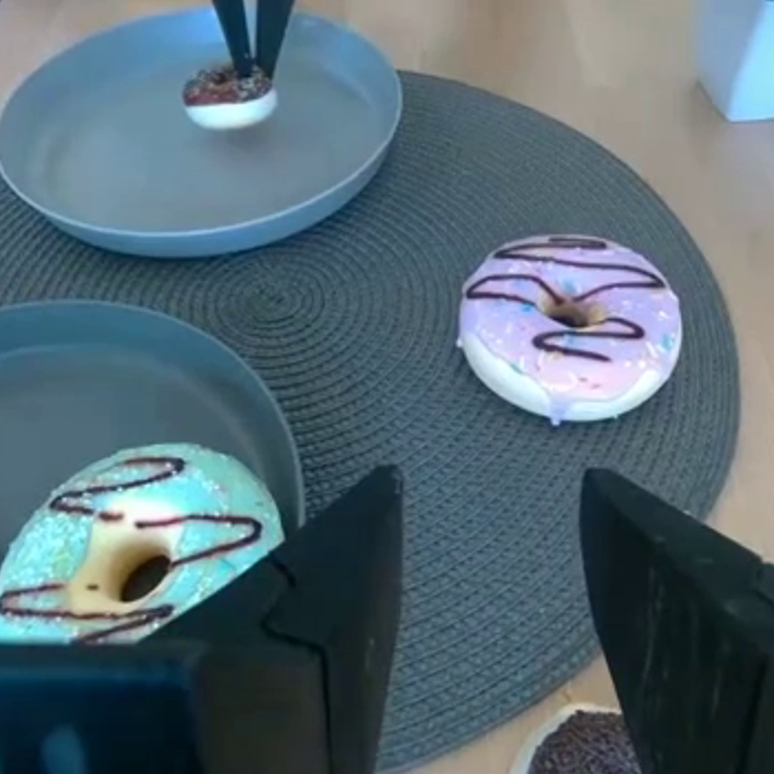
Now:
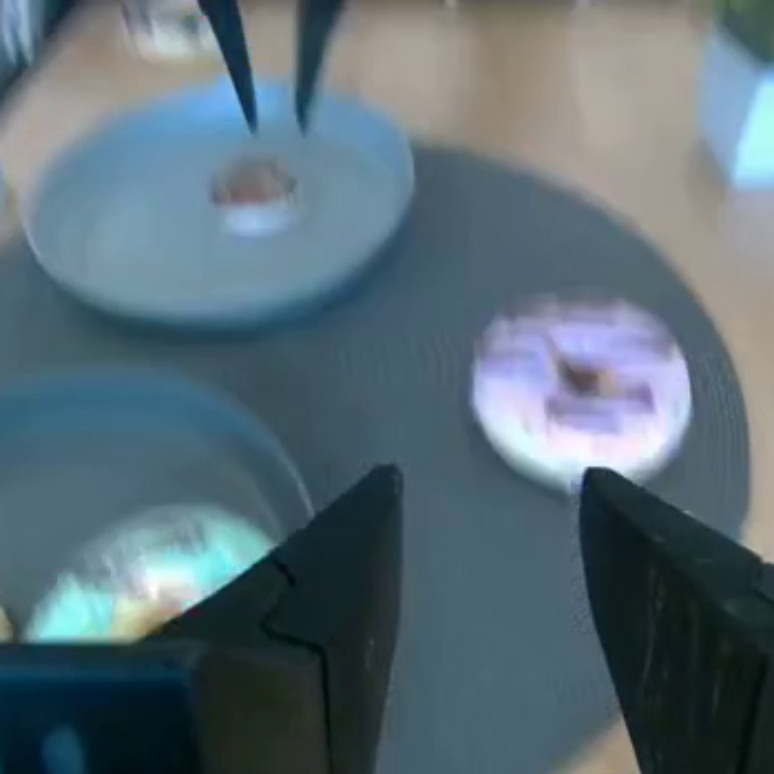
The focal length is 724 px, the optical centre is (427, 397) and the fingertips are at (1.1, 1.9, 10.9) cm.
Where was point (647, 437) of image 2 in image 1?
[638, 368]
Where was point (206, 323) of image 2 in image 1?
[182, 249]
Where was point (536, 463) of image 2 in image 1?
[524, 395]
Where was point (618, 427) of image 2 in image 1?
[608, 358]
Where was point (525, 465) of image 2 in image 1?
[513, 397]
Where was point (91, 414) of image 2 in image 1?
[65, 344]
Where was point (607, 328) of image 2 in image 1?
[597, 262]
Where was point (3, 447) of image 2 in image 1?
out of view
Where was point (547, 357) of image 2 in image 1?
[536, 288]
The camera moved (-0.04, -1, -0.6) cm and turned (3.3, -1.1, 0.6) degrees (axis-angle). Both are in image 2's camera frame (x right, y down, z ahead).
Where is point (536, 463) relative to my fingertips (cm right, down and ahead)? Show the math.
Match in image 1: (524, 395)
Lens distortion: small
Corrected for the turn = (524, 395) rotated by (-3.3, 1.1, -0.6) degrees = (539, 436)
Disparity in y = 436 - 463 = -27 px
Pixels from centre = 436 - 397 = 39 px
Depth = (focal length × move down - pixels from centre × move ahead) / disparity = (724 × (-1) - 39 × (-0.6)) / (-27) = (-724 - (-23.4)) / (-27) = -700.6 / (-27) = 25.9 cm
Right of the camera = (x - centre x) × depth / focal length = (536 - 427) × 25.9 / 724 = 3.9 cm
Down from the camera = (y - centre y) × depth / focal length = (463 - 397) × 25.9 / 724 = 2.4 cm
Offset = (right, down, depth) - fingertips = (3.9, 2.4, 25.9) - (1.1, 1.9, 10.9) = (2.8, 0.5, 15.0) cm
Would the fingertips close on that exact spot? no
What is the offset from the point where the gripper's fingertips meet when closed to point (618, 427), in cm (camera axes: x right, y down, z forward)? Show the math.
Match in image 1: (608, 358)
Lens distortion: small
Corrected for the turn = (608, 358) rotated by (-3.3, 1.1, -0.6) degrees = (622, 398)
Disparity in y = 398 - 427 = -29 px
Pixels from centre = 398 - 397 = 1 px
Depth = (focal length × move down - pixels from centre × move ahead) / disparity = (724 × (-1) - 1 × (-0.6)) / (-29) = (-724 - (-0.6)) / (-29) = -723.4 / (-29) = 24.9 cm
Right of the camera = (x - centre x) × depth / focal length = (618 - 427) × 24.9 / 724 = 6.6 cm
Down from the camera = (y - centre y) × depth / focal length = (427 - 397) × 24.9 / 724 = 1.0 cm
Offset = (right, down, depth) - fingertips = (6.6, 1.0, 24.9) - (1.1, 1.9, 10.9) = (5.5, -0.9, 14.0) cm
Would the fingertips close on that exact spot? no
